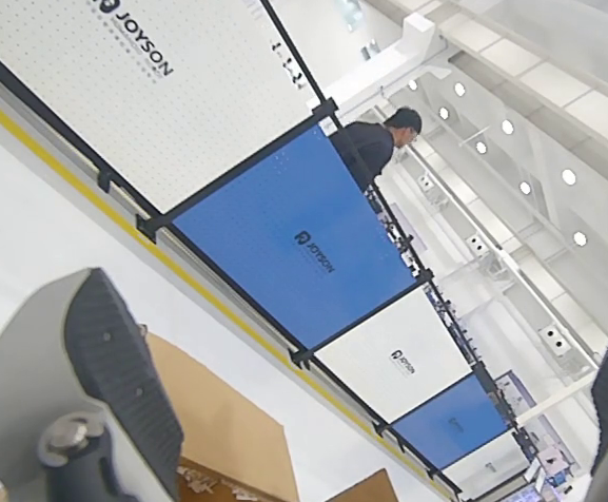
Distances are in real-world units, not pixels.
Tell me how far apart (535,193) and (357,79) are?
160.95 inches

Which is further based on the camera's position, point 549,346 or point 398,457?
point 549,346

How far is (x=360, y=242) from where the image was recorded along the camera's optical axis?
10.468 ft

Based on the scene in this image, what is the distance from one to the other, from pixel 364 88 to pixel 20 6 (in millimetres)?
8382

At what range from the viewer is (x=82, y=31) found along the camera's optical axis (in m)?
2.201

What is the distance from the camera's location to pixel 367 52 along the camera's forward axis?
10.066 meters

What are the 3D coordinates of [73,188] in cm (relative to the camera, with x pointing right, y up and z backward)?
(-102.2, 27.7, -237.7)

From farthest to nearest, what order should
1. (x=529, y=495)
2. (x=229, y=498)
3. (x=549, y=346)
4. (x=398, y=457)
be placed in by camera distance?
(x=549, y=346), (x=529, y=495), (x=398, y=457), (x=229, y=498)

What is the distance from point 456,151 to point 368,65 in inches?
95.07

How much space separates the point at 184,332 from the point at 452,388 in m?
2.924

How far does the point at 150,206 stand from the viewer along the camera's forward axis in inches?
108.03

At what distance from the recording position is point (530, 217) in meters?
9.214

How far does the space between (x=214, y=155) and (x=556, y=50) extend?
798.9 cm

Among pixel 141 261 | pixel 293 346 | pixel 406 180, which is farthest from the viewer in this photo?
pixel 406 180

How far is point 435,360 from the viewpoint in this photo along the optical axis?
4159 mm

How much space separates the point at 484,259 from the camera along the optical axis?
885.6 centimetres

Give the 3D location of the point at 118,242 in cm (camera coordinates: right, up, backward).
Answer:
(-85.7, 3.9, -245.6)

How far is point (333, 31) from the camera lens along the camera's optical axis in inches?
399.87

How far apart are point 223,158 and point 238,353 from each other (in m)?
1.072

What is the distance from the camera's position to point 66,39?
220.9 cm

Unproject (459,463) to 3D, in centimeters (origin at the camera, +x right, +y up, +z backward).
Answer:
(184.3, -252.9, -565.3)

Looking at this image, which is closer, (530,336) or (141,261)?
(141,261)
